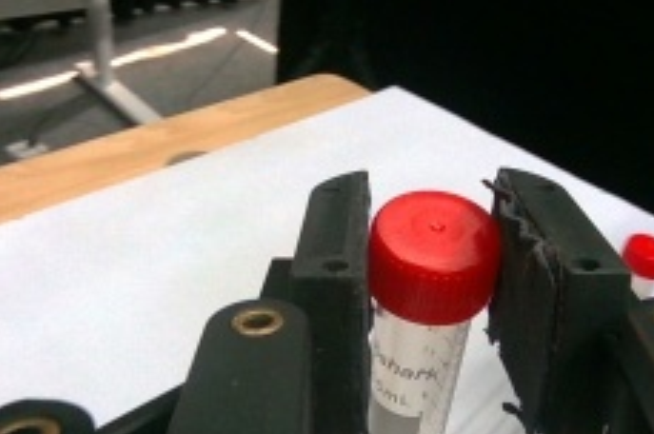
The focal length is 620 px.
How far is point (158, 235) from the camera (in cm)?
42.3
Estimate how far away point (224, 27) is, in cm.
235.3
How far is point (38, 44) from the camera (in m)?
2.001
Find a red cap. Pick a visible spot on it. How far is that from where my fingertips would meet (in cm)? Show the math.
Where the fingertips would meet: at (427, 245), depth ≈ 11.4 cm
Red cap: at (435, 238), depth ≈ 8.9 cm
Ahead = object depth − fingertip depth = 8.9 − 11.4 = -2.5 cm
Right of the fingertips ≈ -0.1 cm
Down from the fingertips ≈ -0.3 cm
Straight-line distance = √(ahead² + right² + down²) = √((-2.5)² + (-0.1)² + (-0.3)²) = 2.5 cm
